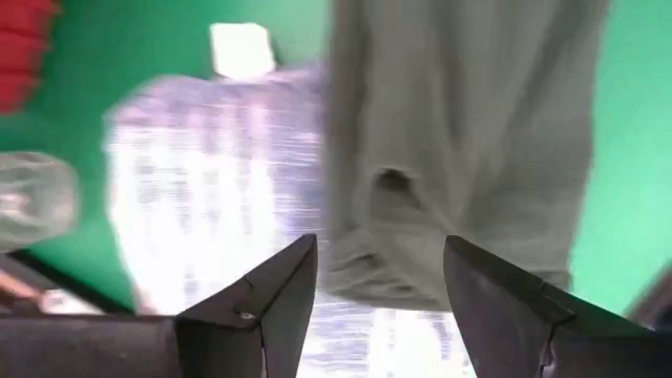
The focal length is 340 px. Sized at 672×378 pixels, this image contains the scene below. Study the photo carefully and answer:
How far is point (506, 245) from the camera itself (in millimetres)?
249

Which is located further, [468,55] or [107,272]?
[107,272]

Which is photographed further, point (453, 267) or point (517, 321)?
point (453, 267)

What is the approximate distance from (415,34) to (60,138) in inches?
12.47

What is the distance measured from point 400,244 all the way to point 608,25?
20.7 centimetres

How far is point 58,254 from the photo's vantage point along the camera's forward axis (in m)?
0.330

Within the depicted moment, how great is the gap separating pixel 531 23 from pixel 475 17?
0.129 feet

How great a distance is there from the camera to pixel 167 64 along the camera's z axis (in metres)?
0.276

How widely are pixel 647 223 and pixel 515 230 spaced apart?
0.108 m

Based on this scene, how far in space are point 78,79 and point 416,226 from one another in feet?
1.009

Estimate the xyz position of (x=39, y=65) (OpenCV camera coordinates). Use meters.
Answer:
(-0.259, -0.109, 0.290)

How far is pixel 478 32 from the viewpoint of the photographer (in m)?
0.216

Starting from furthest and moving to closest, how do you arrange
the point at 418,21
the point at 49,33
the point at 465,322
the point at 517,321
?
the point at 49,33 → the point at 418,21 → the point at 465,322 → the point at 517,321

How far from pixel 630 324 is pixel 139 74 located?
33.4 cm

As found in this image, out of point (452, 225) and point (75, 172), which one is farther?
point (75, 172)

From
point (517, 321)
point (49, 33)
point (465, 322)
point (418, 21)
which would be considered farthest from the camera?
point (49, 33)

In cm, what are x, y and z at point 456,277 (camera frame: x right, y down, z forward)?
(3.2, 2.4, 9.3)

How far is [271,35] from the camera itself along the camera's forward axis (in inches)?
10.25

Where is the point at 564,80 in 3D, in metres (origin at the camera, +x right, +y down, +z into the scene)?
(0.156, -0.077, 0.232)

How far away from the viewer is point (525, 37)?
0.219m

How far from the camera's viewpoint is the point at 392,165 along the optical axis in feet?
0.740

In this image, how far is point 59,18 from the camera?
0.279 metres

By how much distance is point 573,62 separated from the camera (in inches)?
9.09
